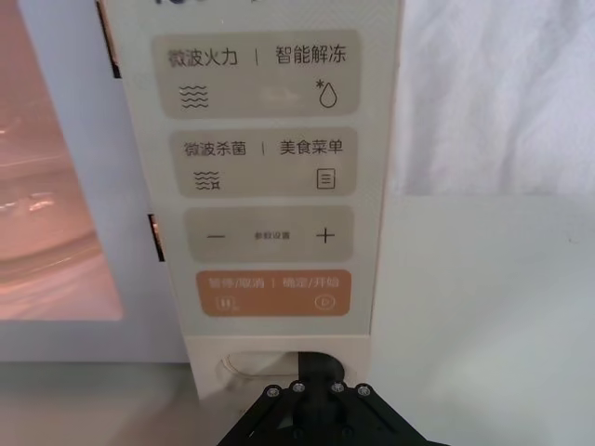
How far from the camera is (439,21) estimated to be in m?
0.405

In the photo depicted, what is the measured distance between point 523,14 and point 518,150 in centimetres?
15.5

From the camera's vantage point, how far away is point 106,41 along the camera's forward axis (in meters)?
0.103

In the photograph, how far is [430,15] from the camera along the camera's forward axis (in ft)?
1.320

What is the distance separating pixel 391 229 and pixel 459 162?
0.635 ft

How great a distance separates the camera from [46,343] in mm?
198

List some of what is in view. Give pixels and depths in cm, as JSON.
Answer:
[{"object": "orange key", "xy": [271, 293], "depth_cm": 14.2}]

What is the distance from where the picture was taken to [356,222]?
12.6cm

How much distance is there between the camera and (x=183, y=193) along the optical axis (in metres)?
0.122

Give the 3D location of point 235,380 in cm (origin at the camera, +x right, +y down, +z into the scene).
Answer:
(-2.8, 7.2, 16.8)

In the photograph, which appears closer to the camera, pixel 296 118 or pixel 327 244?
pixel 296 118

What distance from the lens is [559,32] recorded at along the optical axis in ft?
1.326

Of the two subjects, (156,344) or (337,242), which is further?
(156,344)

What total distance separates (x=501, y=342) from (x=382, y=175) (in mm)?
179

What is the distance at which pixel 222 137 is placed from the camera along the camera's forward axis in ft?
0.368

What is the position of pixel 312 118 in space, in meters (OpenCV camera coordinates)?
(0.005, -0.032, 0.109)

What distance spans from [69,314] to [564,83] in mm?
540

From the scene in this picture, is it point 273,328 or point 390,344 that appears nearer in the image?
point 273,328
